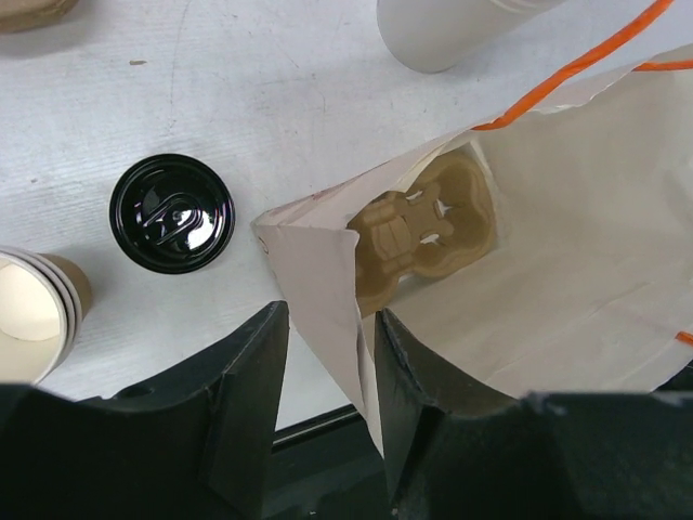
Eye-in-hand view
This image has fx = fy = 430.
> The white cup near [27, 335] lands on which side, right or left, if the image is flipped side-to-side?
right
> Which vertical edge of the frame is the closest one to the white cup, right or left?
left
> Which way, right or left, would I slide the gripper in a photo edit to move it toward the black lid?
left
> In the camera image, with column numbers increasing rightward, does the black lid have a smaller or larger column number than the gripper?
smaller
